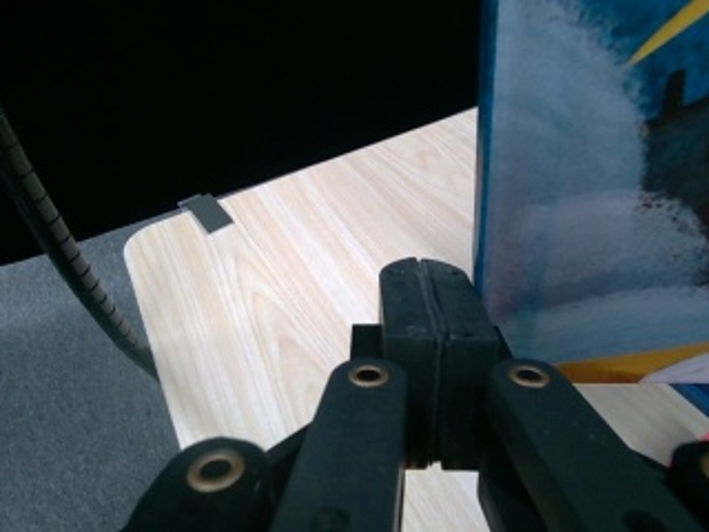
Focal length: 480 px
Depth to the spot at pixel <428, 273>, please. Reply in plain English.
It's about 0.107 m away.
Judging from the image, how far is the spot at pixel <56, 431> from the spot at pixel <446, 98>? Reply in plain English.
Estimated: 1.110 m.
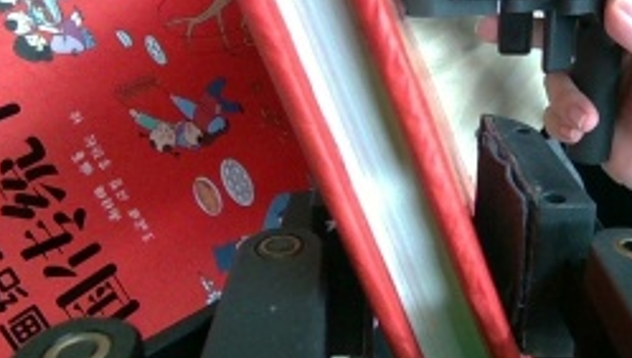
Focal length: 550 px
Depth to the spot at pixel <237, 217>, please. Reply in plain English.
It's about 0.190 m away.
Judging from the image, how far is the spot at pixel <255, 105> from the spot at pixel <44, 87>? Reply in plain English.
Estimated: 0.067 m.
